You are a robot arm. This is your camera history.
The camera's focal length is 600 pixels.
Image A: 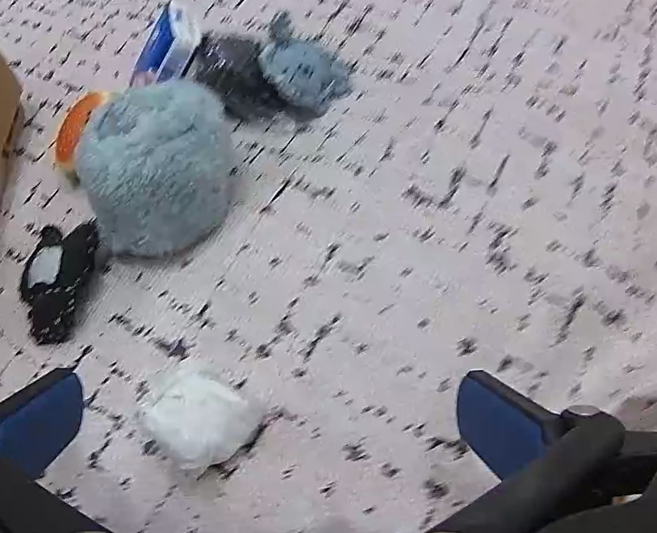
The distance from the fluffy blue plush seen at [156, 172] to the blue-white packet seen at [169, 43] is 10 centimeters.
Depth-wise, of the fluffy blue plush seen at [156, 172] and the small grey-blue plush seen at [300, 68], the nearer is the fluffy blue plush.
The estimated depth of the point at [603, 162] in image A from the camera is 30 centimeters.
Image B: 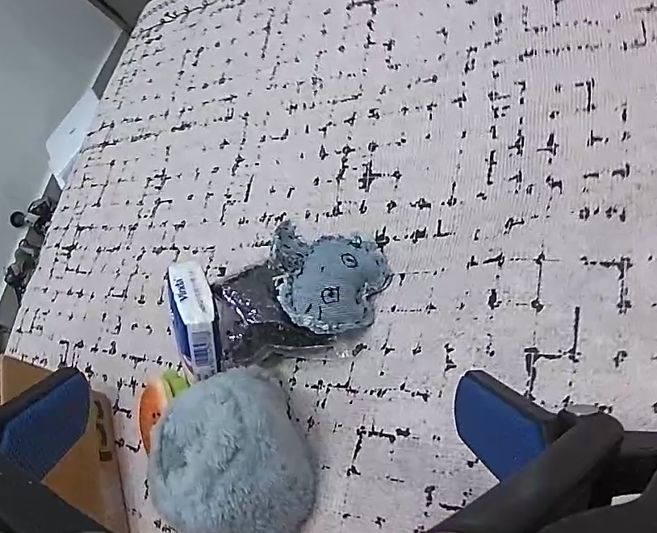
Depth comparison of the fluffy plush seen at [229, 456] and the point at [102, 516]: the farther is the point at [102, 516].
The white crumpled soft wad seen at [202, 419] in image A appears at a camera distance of 22 centimeters.
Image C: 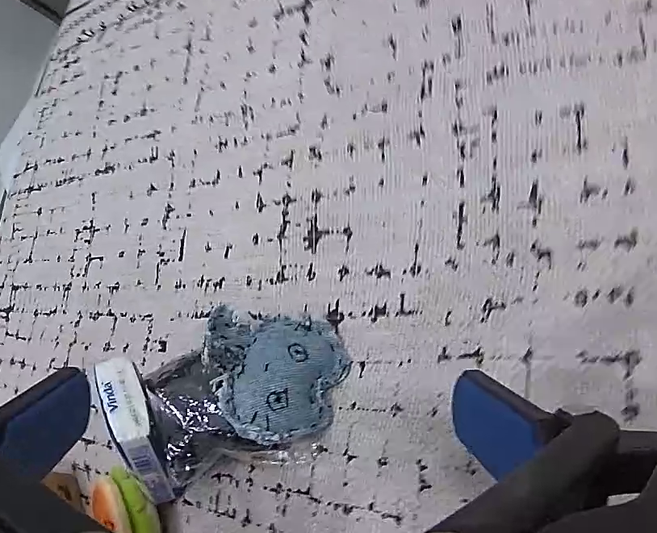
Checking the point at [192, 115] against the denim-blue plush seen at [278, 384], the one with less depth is the denim-blue plush seen at [278, 384].
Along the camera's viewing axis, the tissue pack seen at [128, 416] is 26 centimeters out.
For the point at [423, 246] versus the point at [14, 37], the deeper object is the point at [14, 37].
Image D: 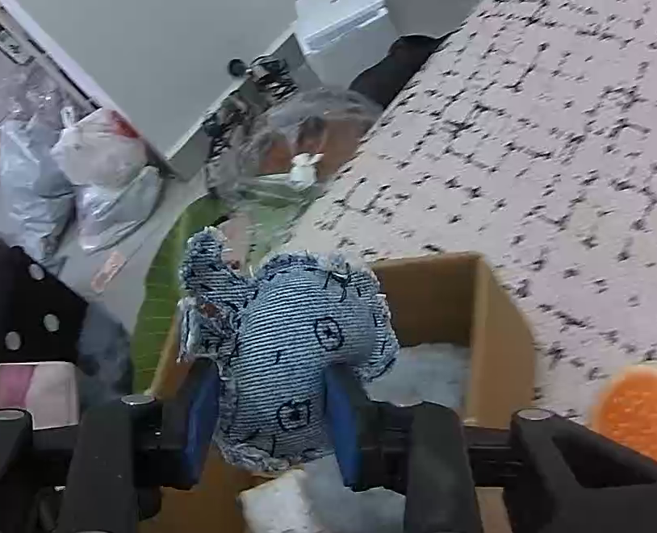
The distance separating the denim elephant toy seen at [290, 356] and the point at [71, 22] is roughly 116 centimeters.
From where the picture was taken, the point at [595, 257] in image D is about 30 centimeters away.
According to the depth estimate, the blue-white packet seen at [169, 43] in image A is 32 centimeters from the camera.
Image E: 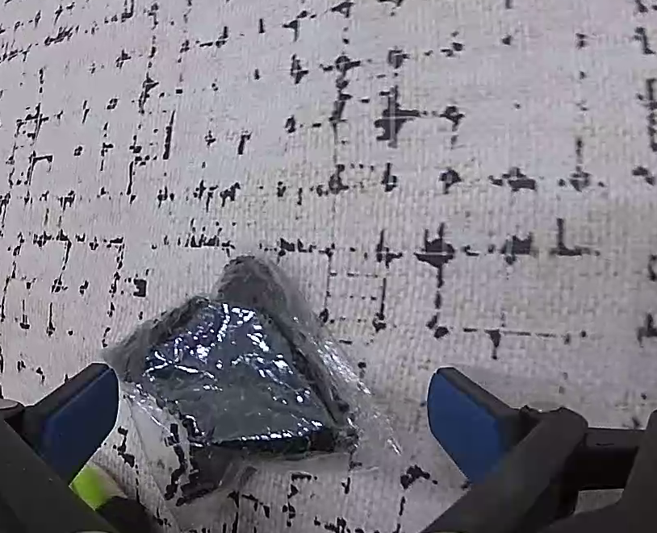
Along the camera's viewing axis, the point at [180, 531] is 20 centimeters out.
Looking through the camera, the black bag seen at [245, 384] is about 16 centimeters away.
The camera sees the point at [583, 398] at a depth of 14 centimeters.
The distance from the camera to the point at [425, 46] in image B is 38 centimeters.
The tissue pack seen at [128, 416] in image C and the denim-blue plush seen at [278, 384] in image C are 7 centimeters apart.
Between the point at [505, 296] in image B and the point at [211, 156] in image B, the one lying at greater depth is the point at [211, 156] in image B.
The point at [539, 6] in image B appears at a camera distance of 33 centimeters.
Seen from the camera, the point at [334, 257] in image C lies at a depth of 29 centimeters.
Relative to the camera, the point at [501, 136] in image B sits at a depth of 31 centimeters.
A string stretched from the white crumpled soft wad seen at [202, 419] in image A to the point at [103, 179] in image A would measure 12 centimeters.
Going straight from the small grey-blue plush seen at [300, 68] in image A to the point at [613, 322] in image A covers 22 centimeters.
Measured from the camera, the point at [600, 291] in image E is 14 centimeters away.
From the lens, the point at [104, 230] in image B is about 50 centimeters away.
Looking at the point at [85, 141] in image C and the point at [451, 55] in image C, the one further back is the point at [85, 141] in image C.
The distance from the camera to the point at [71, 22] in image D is 106 centimeters.
